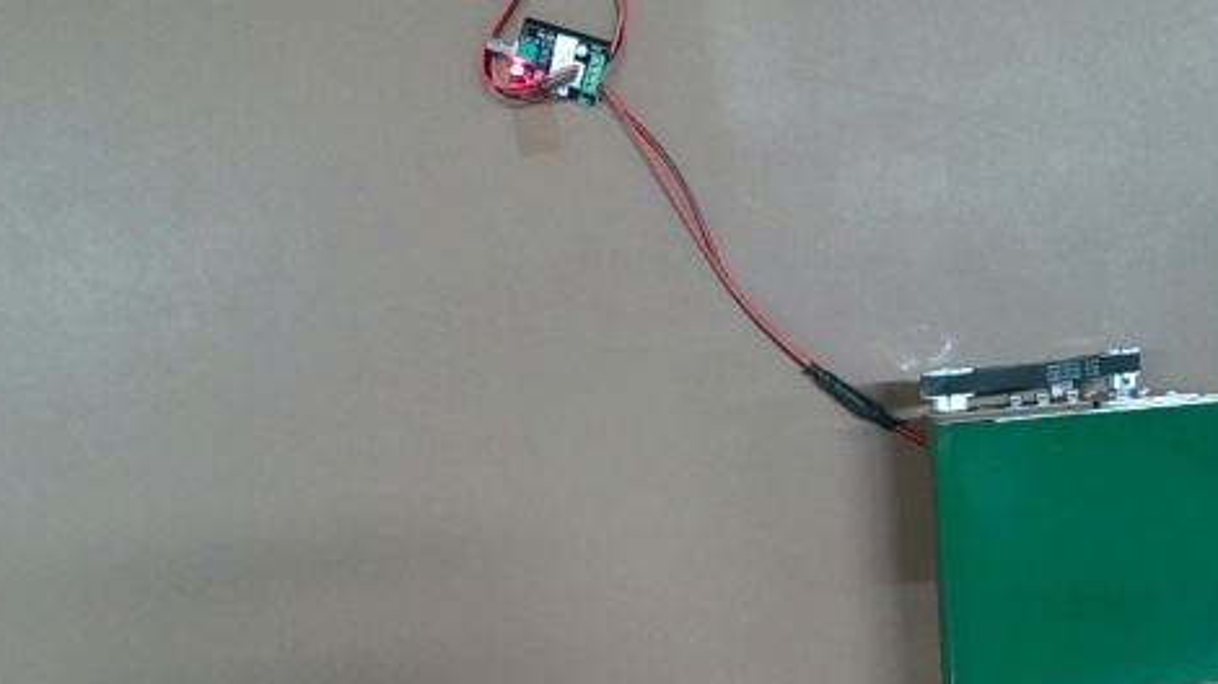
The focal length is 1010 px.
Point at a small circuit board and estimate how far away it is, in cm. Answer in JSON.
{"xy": [542, 47], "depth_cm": 53.9}
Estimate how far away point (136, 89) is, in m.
0.554
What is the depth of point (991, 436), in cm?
50.4
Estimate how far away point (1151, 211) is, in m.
0.552
